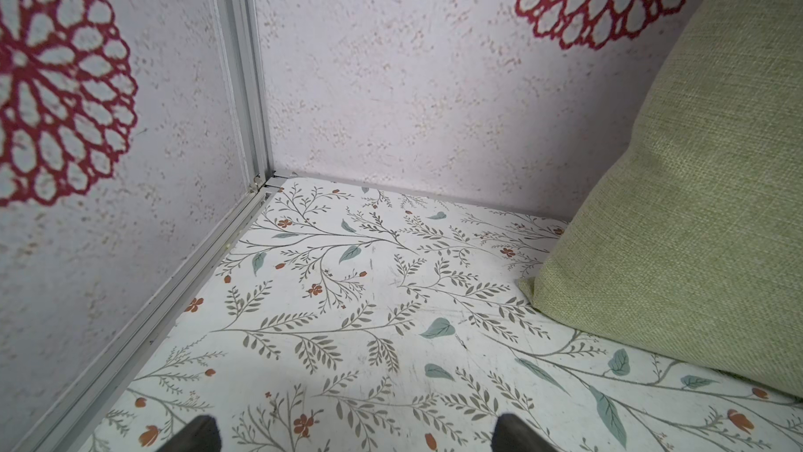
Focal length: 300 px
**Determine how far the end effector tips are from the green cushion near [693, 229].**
approx. 0.224 m

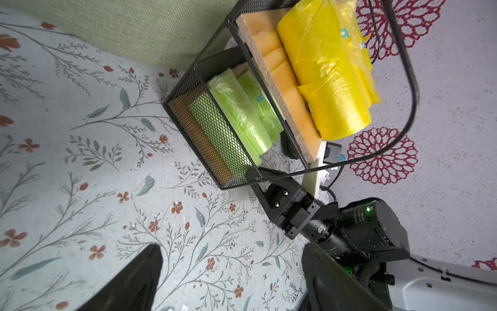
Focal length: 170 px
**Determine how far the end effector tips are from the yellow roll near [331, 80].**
approx. 0.167 m

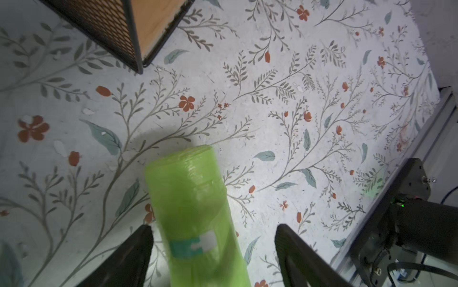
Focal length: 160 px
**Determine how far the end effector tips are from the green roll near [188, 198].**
approx. 0.026 m

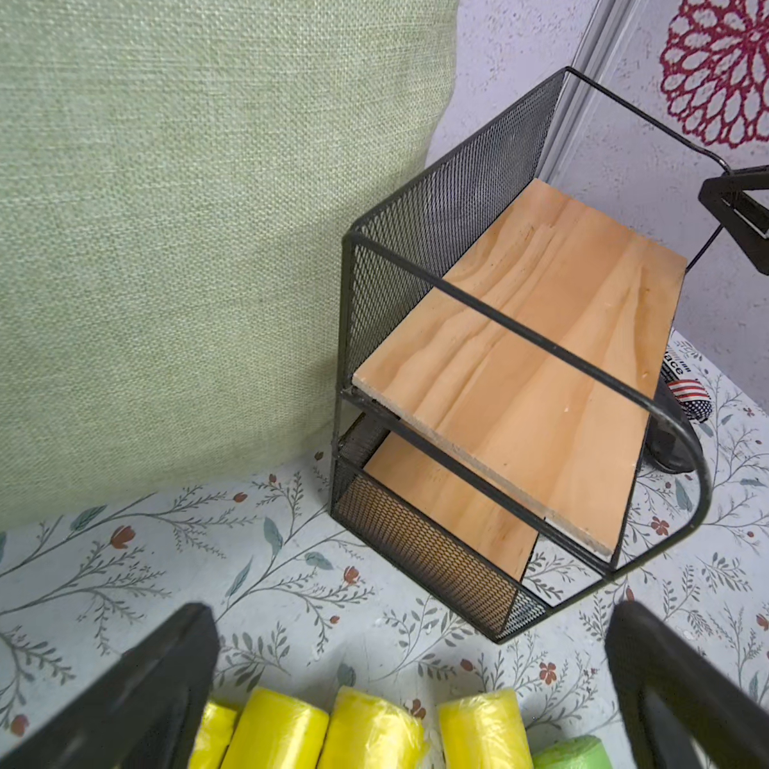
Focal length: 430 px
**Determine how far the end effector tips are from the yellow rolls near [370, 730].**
approx. 0.201 m

